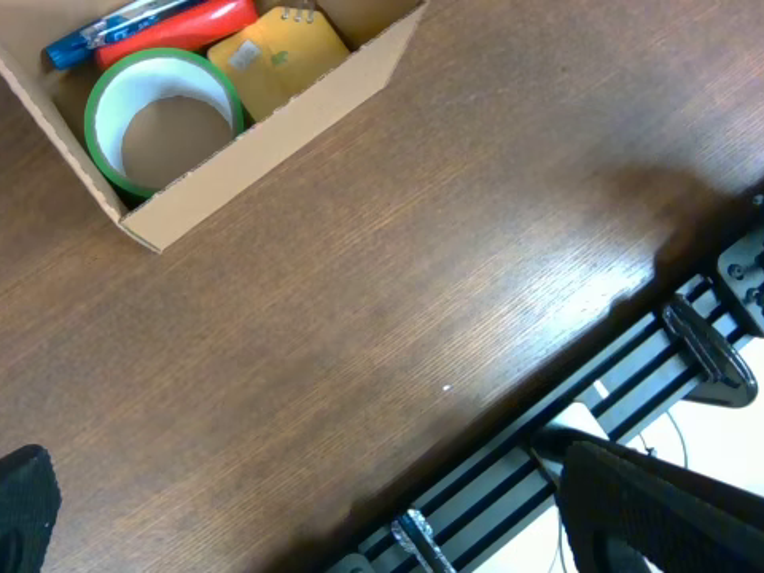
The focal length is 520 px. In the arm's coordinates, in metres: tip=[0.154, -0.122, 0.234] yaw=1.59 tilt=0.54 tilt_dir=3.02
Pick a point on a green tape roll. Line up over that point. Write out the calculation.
Green tape roll: pixel (163, 72)
Where the gripper would land: (281, 365)
Error right in the picture ≈ -0.076 m
Error up in the picture ≈ 0.178 m
Picture right, in the arm's axes = (cos(yaw), sin(yaw)) = (cos(1.59), sin(1.59)) = (-0.019, 1.000)
Picture up, in the arm's axes = (-sin(yaw), cos(yaw)) = (-1.000, -0.019)
Move = error right · picture right + error up · picture up = -0.076 · (-0.019, 1.000) + 0.178 · (-1.000, -0.019) = (-0.177, -0.079) m
Goal = tip + move = (0.154, -0.122) + (-0.177, -0.079) = (-0.023, -0.201) m
Distance to move = √((-0.177)² + (-0.079)²) = 0.194 m
Already lined up (within 0.02 m)? 0.194 ≥ 0.02, so no
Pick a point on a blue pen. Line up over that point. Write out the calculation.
Blue pen: pixel (70, 50)
Where the gripper would land: (281, 365)
Error right in the picture ≈ -0.130 m
Error up in the picture ≈ 0.189 m
Picture right, in the arm's axes = (cos(yaw), sin(yaw)) = (cos(1.59), sin(1.59)) = (-0.019, 1.000)
Picture up, in the arm's axes = (-sin(yaw), cos(yaw)) = (-1.000, -0.019)
Move = error right · picture right + error up · picture up = -0.130 · (-0.019, 1.000) + 0.189 · (-1.000, -0.019) = (-0.187, -0.134) m
Goal = tip + move = (0.154, -0.122) + (-0.187, -0.134) = (-0.033, -0.256) m
Distance to move = √((-0.187)² + (-0.134)²) = 0.230 m
Already lined up (within 0.02 m)? 0.230 ≥ 0.02, so no
